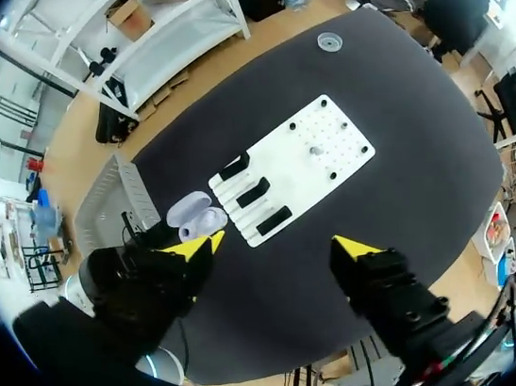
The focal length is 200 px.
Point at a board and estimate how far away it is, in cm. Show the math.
Position in the image: (299, 161)
Edges: (265, 135), (317, 204)
Size in pixels = sqrt((317 - 265)^2 + (204 - 135)^2) = 86 px
Actual size ≈ 16.1 cm
Distance from the camera = focal length * actual size / size in pixels = 200 * 16.1 / 86 = 37.4 cm
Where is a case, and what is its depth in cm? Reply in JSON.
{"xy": [198, 216], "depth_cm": 17.3}
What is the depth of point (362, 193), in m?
0.348
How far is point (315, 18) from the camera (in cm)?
131.4
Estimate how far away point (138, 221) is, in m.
0.401
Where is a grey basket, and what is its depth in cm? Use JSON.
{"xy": [108, 201], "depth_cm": 42.2}
